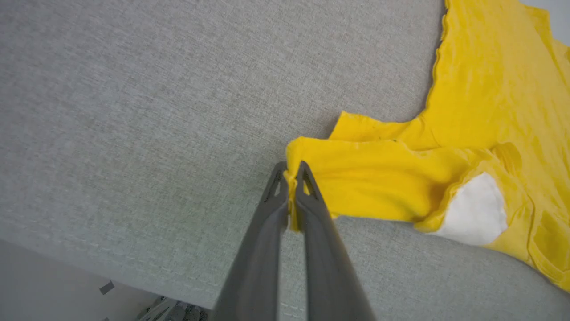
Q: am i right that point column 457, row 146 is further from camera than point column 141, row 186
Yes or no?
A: yes
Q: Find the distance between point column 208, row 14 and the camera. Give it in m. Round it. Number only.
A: 0.13
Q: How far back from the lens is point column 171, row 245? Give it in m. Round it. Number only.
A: 0.11
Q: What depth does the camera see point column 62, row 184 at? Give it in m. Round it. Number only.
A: 0.10
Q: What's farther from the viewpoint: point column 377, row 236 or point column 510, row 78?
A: point column 510, row 78
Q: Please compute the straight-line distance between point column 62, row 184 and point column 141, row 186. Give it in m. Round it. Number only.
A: 0.03
